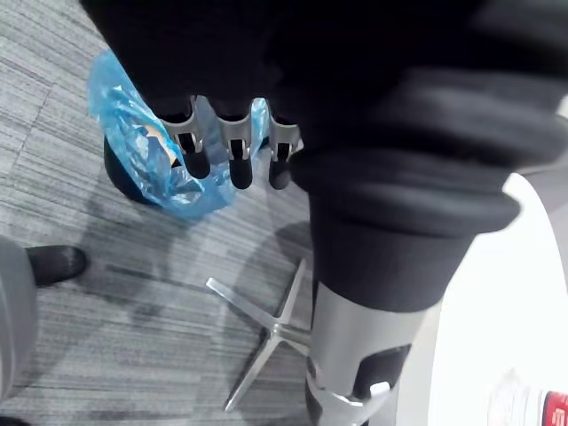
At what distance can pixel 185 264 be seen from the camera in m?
0.628

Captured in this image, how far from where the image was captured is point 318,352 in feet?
0.280

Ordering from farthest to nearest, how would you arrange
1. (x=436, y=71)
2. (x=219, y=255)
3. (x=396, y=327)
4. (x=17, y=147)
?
1. (x=219, y=255)
2. (x=17, y=147)
3. (x=396, y=327)
4. (x=436, y=71)

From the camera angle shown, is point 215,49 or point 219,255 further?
point 219,255

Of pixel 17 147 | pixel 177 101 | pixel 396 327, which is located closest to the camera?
pixel 396 327

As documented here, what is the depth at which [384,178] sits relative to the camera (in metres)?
0.056

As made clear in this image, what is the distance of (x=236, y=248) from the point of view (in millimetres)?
711

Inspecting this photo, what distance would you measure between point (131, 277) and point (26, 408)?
267mm

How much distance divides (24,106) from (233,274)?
20.93 inches

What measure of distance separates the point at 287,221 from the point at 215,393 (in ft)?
1.602

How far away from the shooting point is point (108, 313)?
53.5 cm

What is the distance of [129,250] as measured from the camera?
562 mm

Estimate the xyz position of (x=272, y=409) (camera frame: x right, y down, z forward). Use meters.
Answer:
(-0.053, 0.523, 0.748)

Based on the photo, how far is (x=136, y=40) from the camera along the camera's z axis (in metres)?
0.063

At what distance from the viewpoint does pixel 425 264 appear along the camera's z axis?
0.205 feet

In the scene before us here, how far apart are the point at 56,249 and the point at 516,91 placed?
0.626 m

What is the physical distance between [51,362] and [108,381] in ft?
0.346

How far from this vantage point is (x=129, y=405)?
0.546 metres

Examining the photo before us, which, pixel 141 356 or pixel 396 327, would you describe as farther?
pixel 141 356

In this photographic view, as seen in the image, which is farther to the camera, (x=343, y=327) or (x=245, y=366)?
(x=245, y=366)

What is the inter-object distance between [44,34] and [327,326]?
75.1 centimetres

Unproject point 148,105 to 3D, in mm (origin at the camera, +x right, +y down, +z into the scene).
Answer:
(-53, -43, 99)

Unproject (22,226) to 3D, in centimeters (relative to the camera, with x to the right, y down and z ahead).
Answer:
(-47.1, 0.8, 46.8)
